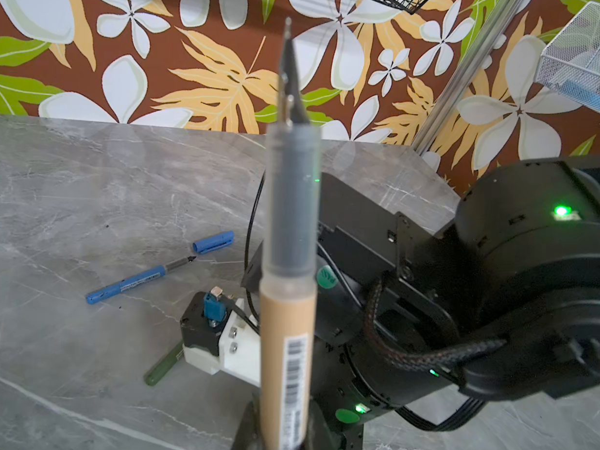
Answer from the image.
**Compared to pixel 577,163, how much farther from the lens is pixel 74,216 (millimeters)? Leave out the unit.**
223

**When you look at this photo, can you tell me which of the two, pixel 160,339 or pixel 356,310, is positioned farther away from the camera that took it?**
pixel 160,339

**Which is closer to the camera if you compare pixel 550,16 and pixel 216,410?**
pixel 216,410

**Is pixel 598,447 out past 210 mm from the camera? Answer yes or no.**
yes

